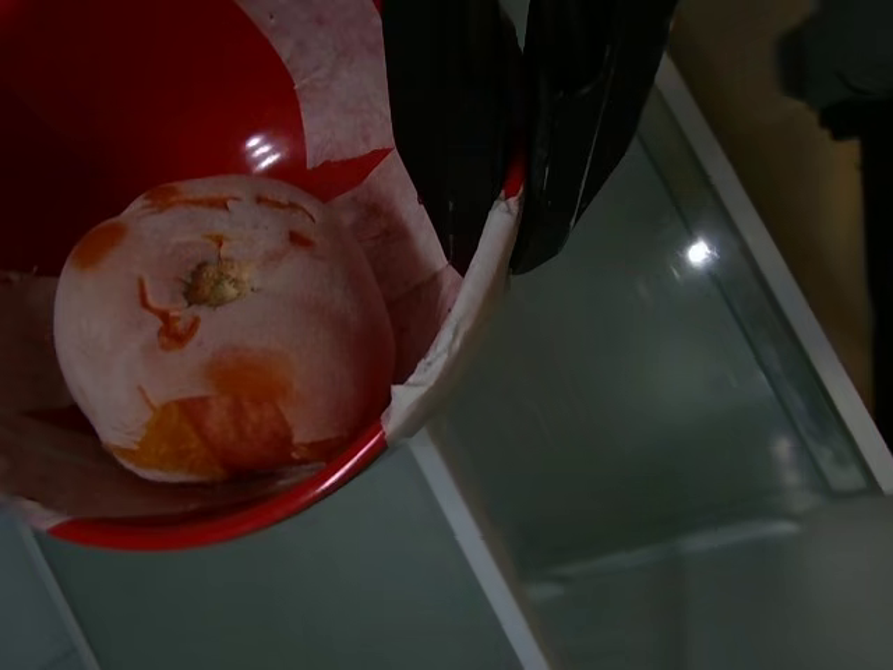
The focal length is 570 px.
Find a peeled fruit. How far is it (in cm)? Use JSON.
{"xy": [225, 338], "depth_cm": 9.7}
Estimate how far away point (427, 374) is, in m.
0.08
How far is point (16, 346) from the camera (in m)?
0.12
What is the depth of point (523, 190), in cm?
7.5
